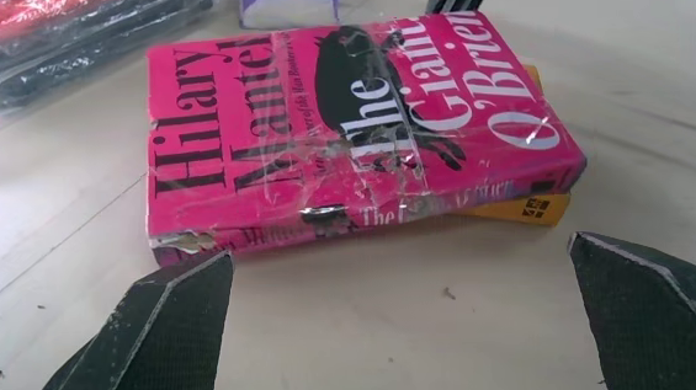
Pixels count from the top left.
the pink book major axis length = 189 mm
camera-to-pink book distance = 220 mm
